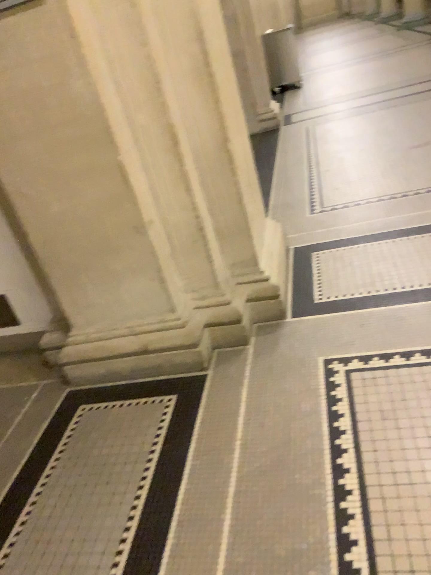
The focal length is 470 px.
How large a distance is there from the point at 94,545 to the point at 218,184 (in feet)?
4.96

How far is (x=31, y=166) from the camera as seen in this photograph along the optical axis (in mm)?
1907

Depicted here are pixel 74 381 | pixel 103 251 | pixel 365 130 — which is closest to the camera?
pixel 103 251

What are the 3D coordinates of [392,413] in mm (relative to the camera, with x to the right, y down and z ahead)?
(637, 471, 1694)

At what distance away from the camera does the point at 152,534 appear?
1526mm

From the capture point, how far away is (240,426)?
1.84 m

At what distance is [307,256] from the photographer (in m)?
2.91

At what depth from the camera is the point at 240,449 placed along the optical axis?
5.71ft

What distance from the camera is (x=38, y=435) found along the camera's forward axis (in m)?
2.09

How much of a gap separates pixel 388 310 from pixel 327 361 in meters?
0.43

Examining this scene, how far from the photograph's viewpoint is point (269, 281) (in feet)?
8.00

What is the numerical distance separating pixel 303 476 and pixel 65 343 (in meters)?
1.35

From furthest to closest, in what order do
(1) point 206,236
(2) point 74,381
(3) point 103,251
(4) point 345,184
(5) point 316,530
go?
(4) point 345,184 → (2) point 74,381 → (1) point 206,236 → (3) point 103,251 → (5) point 316,530

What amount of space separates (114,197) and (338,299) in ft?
4.04

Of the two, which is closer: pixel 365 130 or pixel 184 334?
pixel 184 334

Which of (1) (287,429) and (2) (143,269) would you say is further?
(2) (143,269)

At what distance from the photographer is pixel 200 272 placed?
2.24 m

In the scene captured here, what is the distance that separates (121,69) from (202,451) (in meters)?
1.48

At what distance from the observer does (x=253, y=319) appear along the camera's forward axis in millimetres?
2408

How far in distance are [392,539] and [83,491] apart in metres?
1.08

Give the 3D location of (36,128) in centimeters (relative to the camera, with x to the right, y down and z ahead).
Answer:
(-68, -59, 182)

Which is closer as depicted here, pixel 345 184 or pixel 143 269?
pixel 143 269

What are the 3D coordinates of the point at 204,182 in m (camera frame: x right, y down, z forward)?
(-0.05, -0.45, 2.17)
